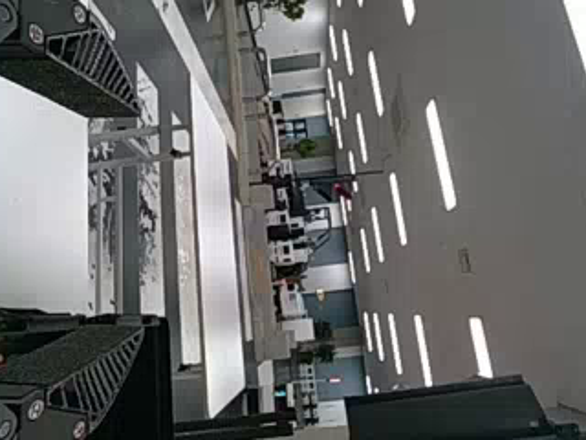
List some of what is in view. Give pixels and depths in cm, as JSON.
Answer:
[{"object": "toolbox", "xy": [156, 376], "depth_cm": 52.7}]

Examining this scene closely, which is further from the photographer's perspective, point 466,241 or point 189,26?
point 189,26

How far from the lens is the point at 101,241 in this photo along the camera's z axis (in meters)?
2.005

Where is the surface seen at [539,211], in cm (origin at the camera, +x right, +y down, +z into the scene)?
(168.7, -5.7, 274.6)

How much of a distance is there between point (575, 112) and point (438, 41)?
2.255 meters

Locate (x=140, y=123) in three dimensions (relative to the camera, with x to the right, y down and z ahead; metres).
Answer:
(-1.063, -0.669, 2.730)

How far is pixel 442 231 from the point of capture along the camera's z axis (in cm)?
471.6

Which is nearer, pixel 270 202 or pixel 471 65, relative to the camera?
pixel 471 65

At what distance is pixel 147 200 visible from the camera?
8.962ft

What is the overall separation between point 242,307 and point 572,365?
4124 mm

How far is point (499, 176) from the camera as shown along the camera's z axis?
3.244m

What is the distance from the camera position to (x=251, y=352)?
5.998 meters

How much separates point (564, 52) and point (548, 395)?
232.4cm

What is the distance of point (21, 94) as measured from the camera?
520 millimetres

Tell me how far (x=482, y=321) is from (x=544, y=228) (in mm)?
1501

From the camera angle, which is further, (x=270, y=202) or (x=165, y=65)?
(x=270, y=202)

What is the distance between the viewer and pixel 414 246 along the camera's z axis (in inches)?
231.32

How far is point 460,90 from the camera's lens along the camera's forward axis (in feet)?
12.453
